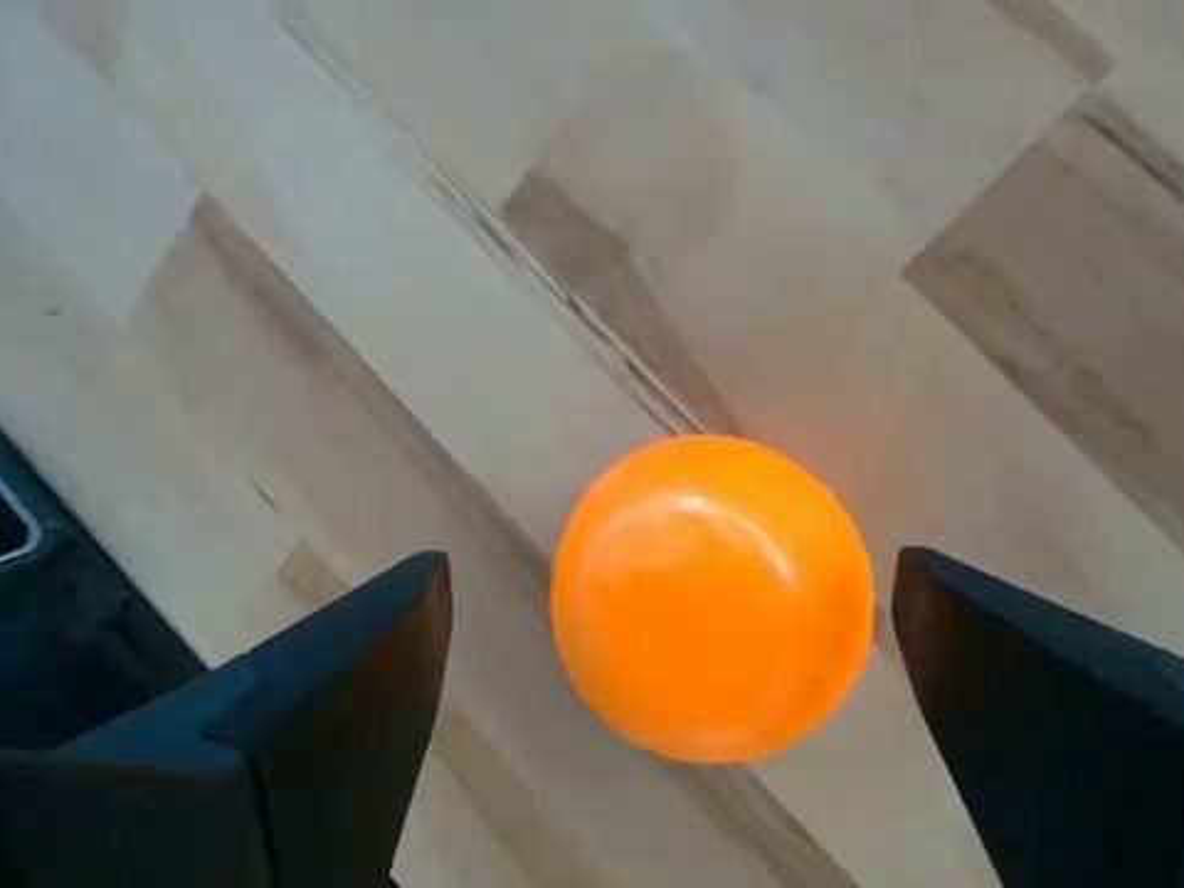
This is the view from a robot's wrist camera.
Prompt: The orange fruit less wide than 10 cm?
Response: yes

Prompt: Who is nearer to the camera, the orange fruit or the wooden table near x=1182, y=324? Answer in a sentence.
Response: The orange fruit is nearer.

